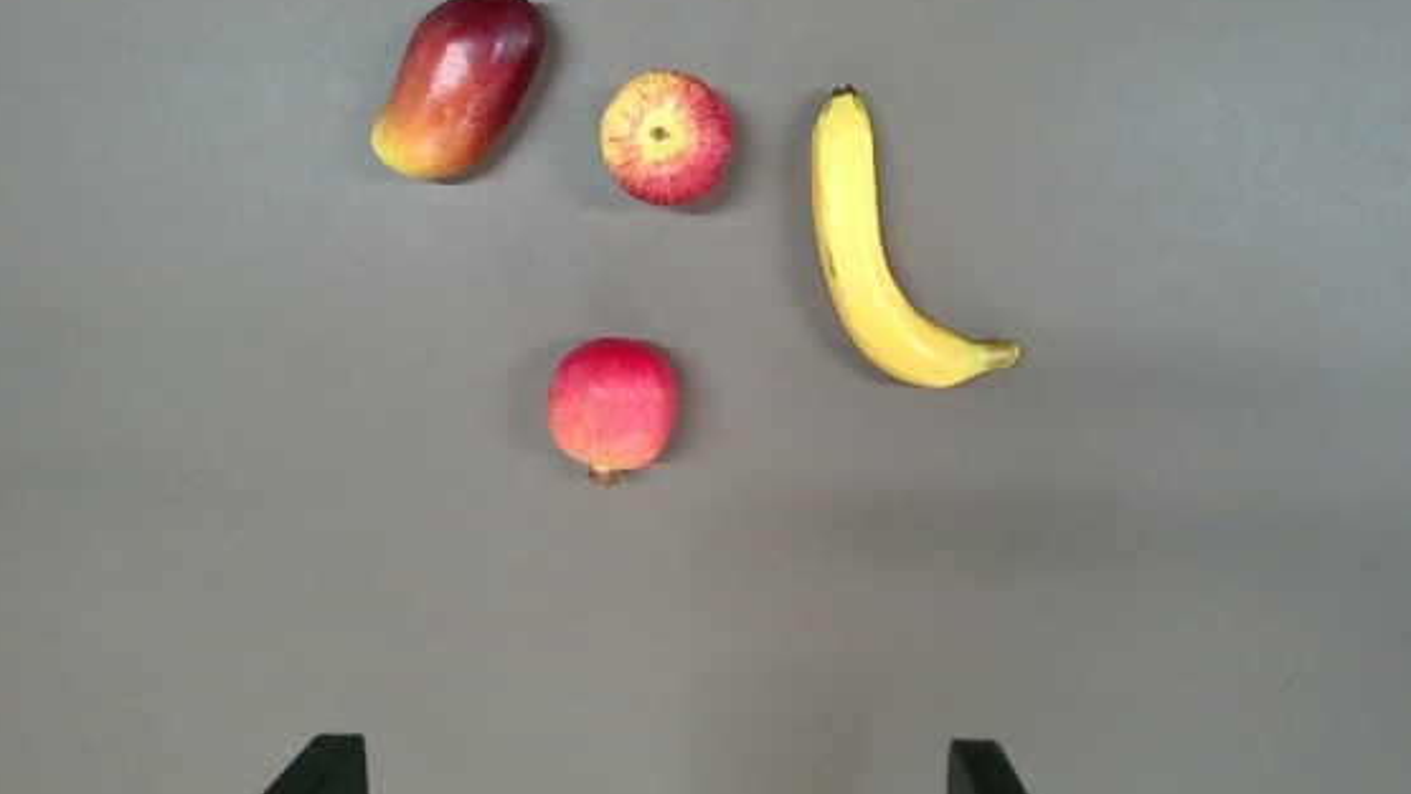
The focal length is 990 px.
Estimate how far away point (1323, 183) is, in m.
0.587
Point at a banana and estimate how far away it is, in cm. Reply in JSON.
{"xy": [909, 346], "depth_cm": 57.4}
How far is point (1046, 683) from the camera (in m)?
0.654
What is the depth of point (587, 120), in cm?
58.9
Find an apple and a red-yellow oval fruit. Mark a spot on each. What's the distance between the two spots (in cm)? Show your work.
Apple: at (668, 128), depth: about 52.8 cm
Red-yellow oval fruit: at (475, 46), depth: about 52.9 cm
Gap across the image: about 11.3 cm
Depth gap = 52.9 - 52.8 = 0.1 cm
Total distance = sqrt(gap across the image^2 + depth gap^2) = sqrt(11.3^2 + 0.1^2) = 11.3 cm
